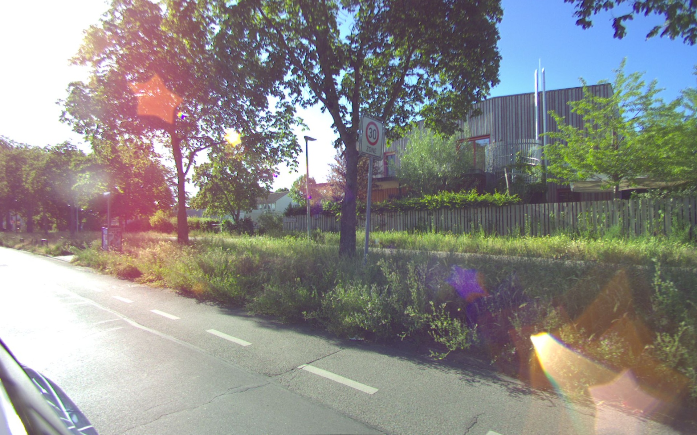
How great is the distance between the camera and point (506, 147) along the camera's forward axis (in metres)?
21.5

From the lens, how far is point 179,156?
1541 centimetres

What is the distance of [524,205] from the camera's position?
18.1 metres

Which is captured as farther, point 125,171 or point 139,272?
point 125,171

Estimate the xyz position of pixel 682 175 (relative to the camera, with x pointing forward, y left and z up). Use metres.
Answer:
(11.88, -11.13, 1.28)

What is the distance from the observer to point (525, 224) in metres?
14.7

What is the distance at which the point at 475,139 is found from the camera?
22.8 m

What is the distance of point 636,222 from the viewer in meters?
12.4

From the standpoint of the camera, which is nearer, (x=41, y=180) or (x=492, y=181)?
(x=492, y=181)

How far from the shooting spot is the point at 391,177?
22299mm

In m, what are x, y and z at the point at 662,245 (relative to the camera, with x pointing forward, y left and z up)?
(10.78, -9.51, -0.84)

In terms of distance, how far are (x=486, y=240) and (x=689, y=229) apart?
6.00m

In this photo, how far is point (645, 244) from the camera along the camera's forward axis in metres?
10.9

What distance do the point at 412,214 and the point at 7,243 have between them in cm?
3245

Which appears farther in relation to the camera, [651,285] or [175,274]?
[175,274]

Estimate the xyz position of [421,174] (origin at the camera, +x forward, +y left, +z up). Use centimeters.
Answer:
(1967, -424, 220)

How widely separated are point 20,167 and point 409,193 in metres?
33.0

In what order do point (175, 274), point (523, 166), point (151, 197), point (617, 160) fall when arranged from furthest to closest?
point (151, 197) → point (523, 166) → point (617, 160) → point (175, 274)

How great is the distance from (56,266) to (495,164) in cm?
2225

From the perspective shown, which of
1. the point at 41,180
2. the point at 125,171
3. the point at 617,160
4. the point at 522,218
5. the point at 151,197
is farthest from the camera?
the point at 151,197

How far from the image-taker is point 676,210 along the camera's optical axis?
11.7 metres

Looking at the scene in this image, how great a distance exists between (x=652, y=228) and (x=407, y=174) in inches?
418

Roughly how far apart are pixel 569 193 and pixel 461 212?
787 centimetres
